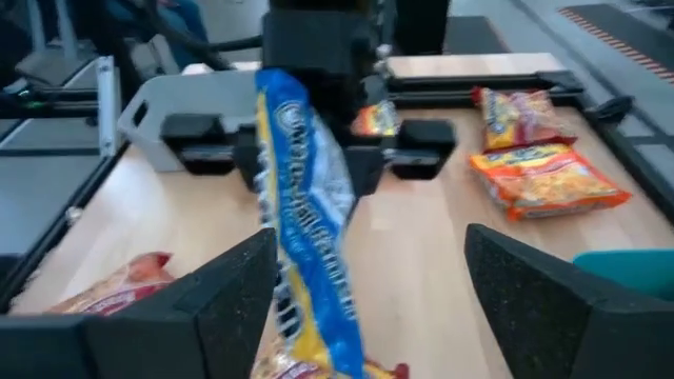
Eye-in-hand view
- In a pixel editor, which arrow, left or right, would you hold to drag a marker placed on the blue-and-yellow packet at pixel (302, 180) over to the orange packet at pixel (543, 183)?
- Right.
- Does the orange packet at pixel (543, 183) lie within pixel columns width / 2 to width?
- Yes.
